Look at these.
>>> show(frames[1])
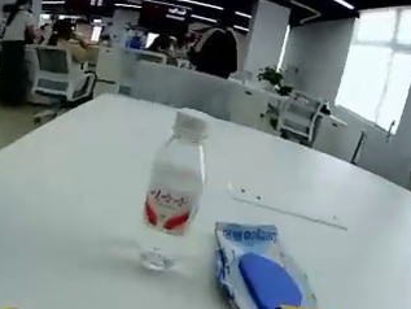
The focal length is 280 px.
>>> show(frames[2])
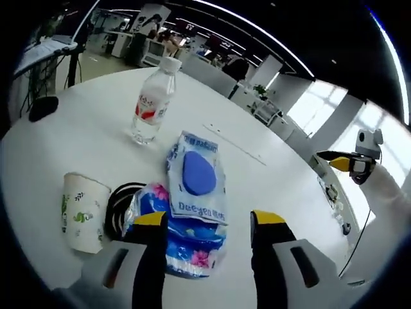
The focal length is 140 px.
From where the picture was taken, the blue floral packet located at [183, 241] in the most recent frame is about 5.5 inches away.
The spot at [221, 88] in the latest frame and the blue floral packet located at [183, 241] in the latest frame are 42.2 inches apart.
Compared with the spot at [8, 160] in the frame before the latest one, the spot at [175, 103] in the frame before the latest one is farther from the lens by 28.9 inches.
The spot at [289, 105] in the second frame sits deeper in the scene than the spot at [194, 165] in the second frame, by 141.4 inches.
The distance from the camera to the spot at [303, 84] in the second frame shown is 138.7 inches.
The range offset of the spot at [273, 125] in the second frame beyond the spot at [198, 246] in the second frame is 114.3 inches.
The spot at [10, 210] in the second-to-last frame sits 11.3 inches from the camera.
